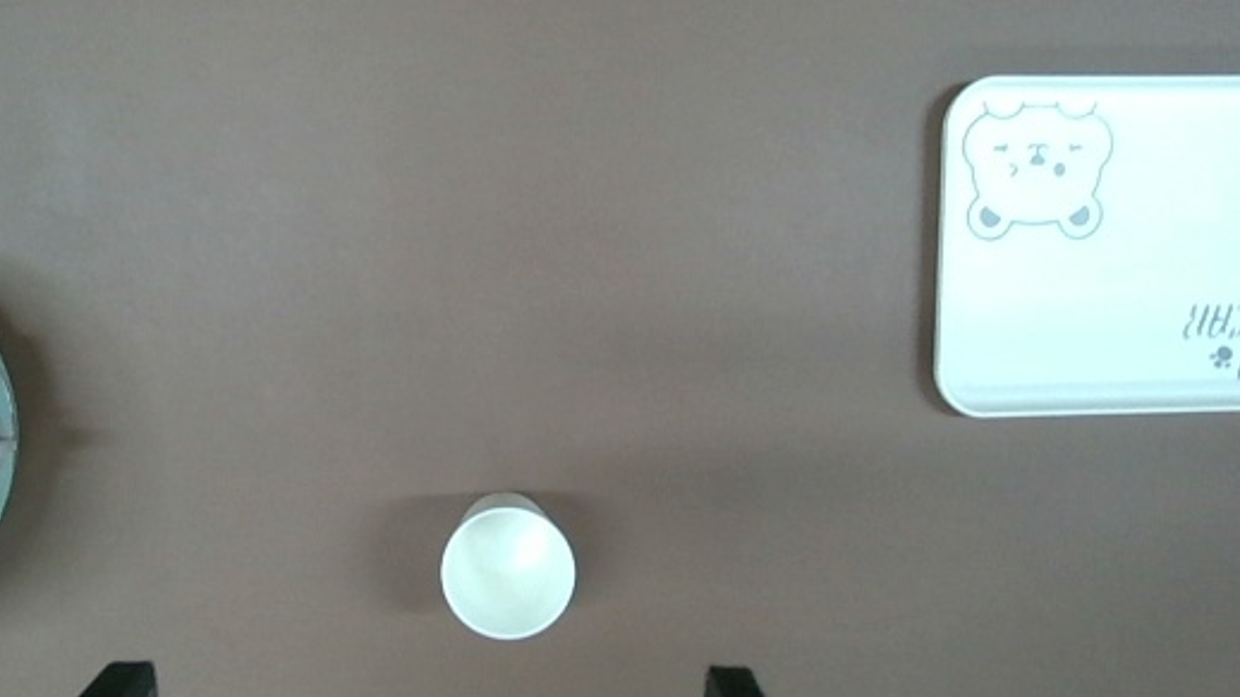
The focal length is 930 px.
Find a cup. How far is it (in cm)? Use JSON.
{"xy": [511, 568], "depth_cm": 54.3}
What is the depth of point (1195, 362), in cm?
62.5
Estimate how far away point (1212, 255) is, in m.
0.619
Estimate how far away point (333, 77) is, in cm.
57.9
